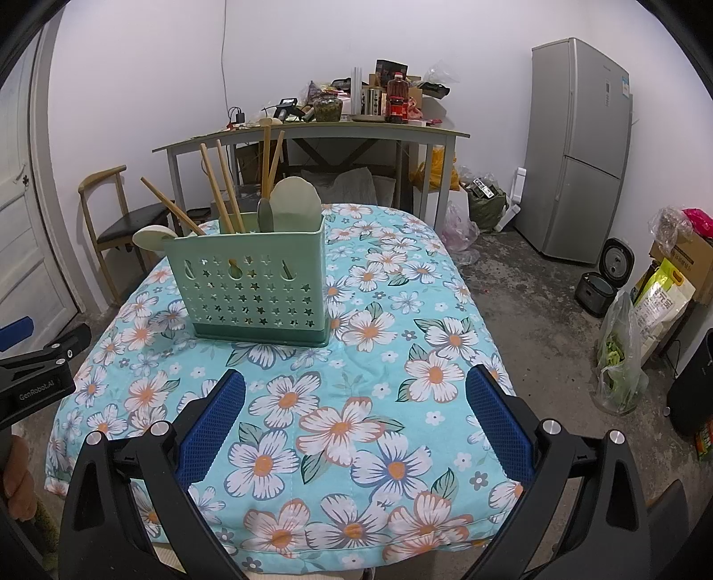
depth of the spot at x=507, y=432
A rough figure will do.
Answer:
7 centimeters.
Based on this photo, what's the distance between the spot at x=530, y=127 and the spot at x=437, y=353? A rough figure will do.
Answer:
232 centimeters.
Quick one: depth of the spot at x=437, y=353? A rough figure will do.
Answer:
30 centimeters.
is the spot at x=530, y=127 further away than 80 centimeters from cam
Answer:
Yep.
